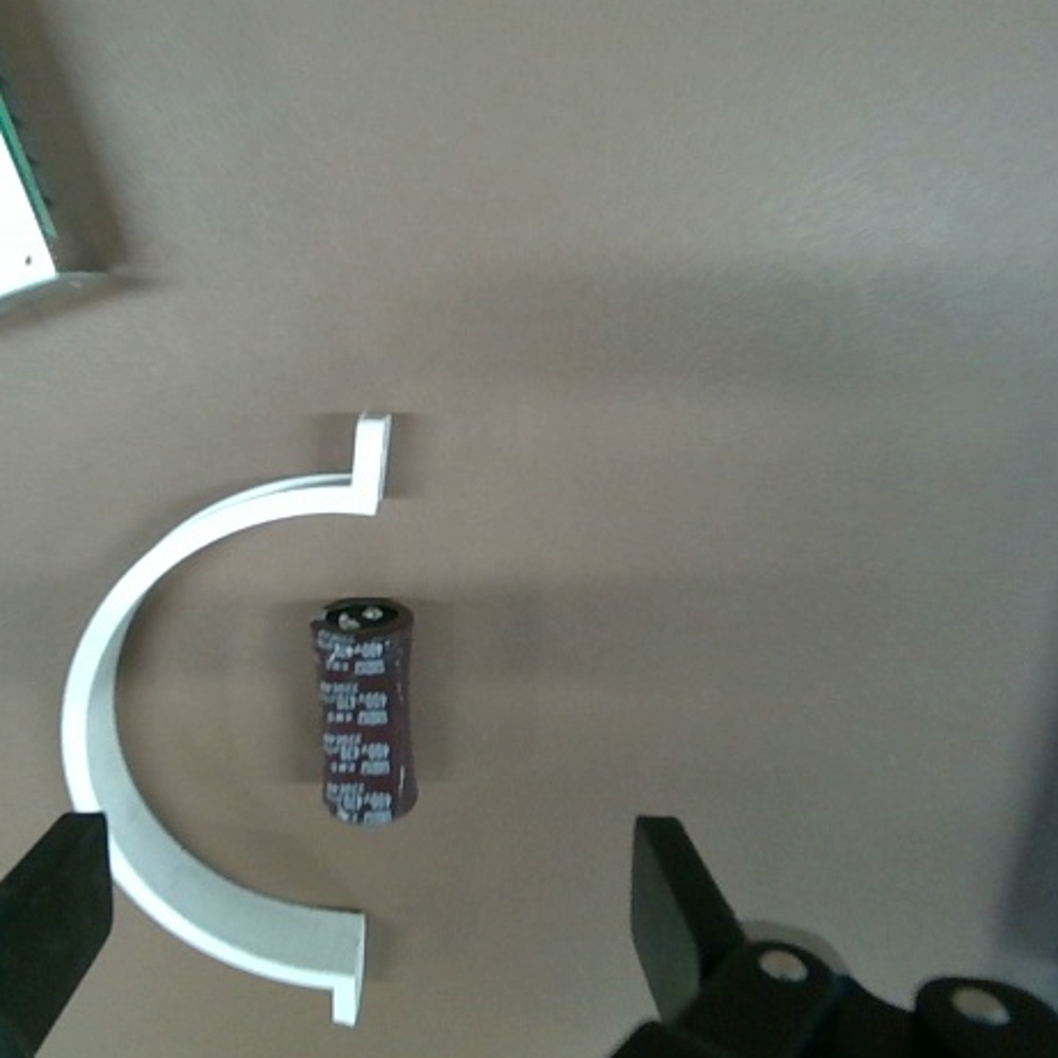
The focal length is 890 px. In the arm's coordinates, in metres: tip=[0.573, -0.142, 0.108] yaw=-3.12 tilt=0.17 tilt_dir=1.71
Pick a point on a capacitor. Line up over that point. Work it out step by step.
Capacitor: at (367, 708)
Spot straight below the gripper: (382, 674)
Offset right in the image ~ -0.004 m
Offset up in the image ~ -0.011 m
Image right, in the arm's axes = (cos(yaw), sin(yaw)) = (cos(-3.12), sin(-3.12)) = (-1.000, -0.022)
Image up, in the arm's axes = (-sin(yaw), cos(yaw)) = (0.022, -1.000)
Move = offset right * image right + offset up * image up = -0.004 * (-1.000, -0.022) + (-0.011) * (0.022, -1.000) = (0.004, 0.011) m
Target = tip + move = (0.573, -0.142) + (0.004, 0.011) = (0.577, -0.131) m
Distance to move = sqrt(0.004**2 + 0.011**2) = 0.012 m
Already lined up (within 0.02 m)? 0.012 < 0.02, so yes
